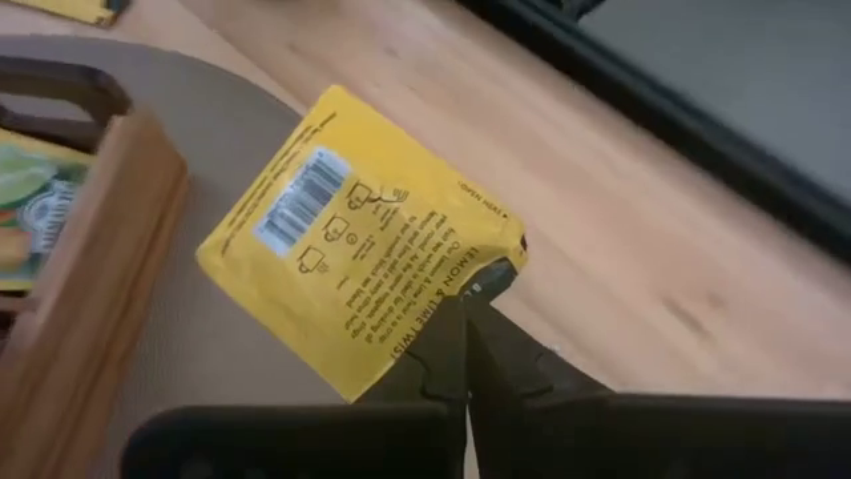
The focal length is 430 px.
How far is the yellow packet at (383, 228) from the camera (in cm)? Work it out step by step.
True size ≈ 6.4 cm
Edges: (289, 344), (439, 160)
Size in pixels = √((439 - 289)² + (344 - 160)²) = 237 px
Distance from the camera = focal length · true size / size in pixels = 430 · 6.4 / 237 = 11.6 cm
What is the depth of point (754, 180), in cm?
22.9
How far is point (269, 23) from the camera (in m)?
0.262
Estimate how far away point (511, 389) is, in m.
0.065
